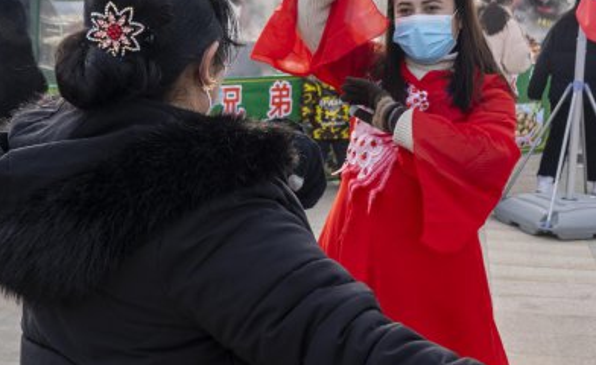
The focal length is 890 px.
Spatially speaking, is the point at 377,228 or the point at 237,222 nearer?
the point at 237,222

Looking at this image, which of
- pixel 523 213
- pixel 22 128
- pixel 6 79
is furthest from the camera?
pixel 523 213

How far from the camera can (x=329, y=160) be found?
7857mm

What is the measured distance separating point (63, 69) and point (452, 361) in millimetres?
690

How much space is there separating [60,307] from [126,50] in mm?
392

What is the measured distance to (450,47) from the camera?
2886 mm

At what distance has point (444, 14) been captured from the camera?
9.50ft

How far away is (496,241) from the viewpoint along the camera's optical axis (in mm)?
6317

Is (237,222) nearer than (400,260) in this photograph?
Yes

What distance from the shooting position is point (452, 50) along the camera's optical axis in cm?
290

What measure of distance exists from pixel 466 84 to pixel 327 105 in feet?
15.8

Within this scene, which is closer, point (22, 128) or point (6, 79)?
point (22, 128)

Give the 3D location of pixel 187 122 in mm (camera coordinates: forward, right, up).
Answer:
(1282, -160, 87)

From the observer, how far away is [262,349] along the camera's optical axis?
3.73ft

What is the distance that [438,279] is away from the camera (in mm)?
2758

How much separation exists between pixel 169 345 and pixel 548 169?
6.89 meters

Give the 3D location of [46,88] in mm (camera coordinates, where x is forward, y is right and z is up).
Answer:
(5214, -1485, 552)

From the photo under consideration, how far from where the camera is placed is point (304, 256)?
1.16 metres

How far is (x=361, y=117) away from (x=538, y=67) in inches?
200

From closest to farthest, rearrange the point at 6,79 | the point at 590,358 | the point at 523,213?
the point at 590,358
the point at 6,79
the point at 523,213

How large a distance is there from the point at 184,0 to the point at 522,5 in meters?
10.7

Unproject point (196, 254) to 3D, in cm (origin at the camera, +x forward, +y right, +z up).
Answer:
(117, -13, -10)

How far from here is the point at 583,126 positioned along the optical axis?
7.12 m
